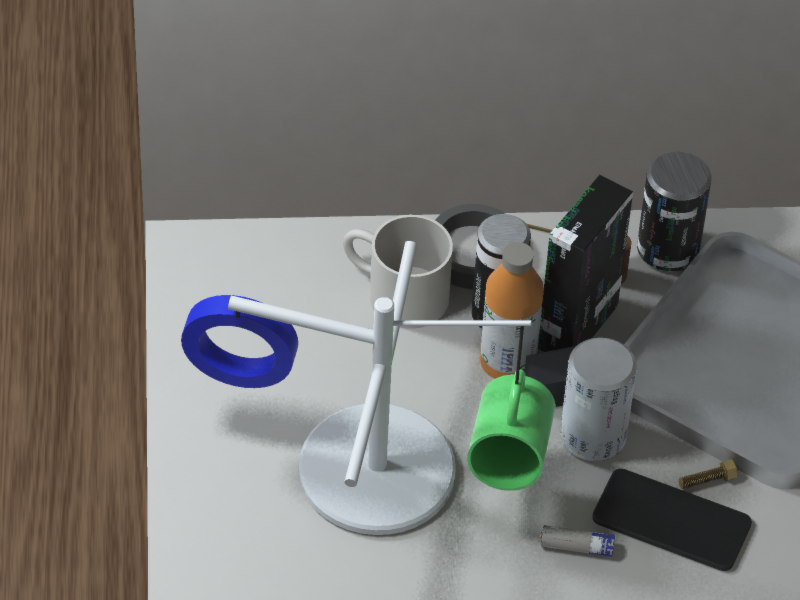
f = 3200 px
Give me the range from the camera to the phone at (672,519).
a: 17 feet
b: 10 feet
b
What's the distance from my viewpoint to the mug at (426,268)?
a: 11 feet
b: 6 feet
a
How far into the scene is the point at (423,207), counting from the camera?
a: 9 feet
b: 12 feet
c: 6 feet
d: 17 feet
b
